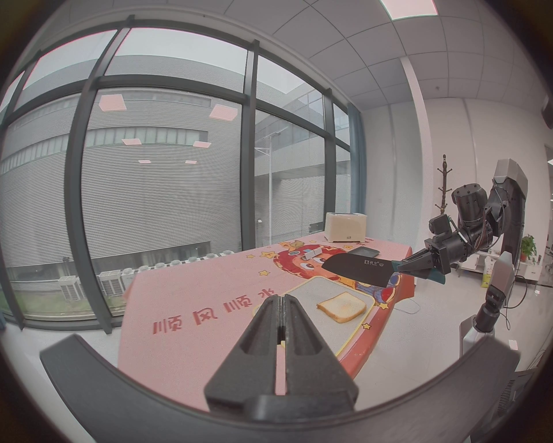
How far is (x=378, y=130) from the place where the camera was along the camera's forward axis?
2310 mm

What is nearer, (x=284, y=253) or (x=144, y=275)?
(x=144, y=275)

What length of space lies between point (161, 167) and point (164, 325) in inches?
44.37

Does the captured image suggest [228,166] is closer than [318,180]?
Yes

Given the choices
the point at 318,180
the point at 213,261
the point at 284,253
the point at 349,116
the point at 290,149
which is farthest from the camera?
the point at 349,116

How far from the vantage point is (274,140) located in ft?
5.07

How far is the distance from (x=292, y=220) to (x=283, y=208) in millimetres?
208

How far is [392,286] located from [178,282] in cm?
64.8

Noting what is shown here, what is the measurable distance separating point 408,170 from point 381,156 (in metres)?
0.59

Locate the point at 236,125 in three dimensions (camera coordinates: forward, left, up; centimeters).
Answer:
(127.9, 38.0, 92.7)

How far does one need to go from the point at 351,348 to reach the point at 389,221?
3.00 metres

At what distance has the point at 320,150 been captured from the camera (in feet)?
6.85

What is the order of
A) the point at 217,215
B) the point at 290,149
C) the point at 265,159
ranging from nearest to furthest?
the point at 217,215 → the point at 265,159 → the point at 290,149

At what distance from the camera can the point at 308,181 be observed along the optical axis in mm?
1981

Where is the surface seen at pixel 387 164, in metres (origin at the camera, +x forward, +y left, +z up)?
(2.316, -2.085, 1.048)

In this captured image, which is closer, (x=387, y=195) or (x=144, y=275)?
(x=144, y=275)

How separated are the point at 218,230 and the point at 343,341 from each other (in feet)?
4.18

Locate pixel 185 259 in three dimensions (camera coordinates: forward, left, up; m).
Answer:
(1.092, 0.742, -0.315)

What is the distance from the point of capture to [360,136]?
7.968 feet

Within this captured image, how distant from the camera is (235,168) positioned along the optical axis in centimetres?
134.4

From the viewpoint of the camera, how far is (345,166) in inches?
101.10

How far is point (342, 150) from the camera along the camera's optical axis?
2.46 meters

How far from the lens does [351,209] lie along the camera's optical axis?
2619mm
